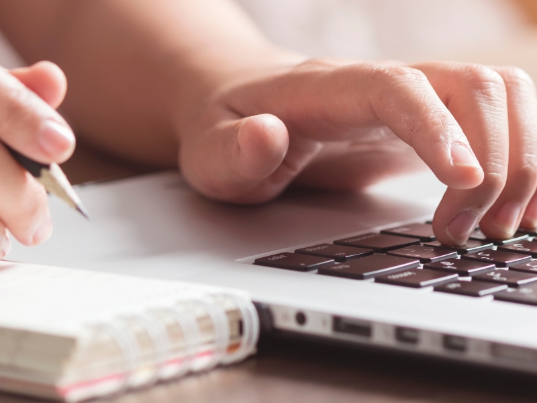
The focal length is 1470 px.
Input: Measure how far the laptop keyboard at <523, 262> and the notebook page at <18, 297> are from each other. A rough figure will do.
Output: About 6 in apart.
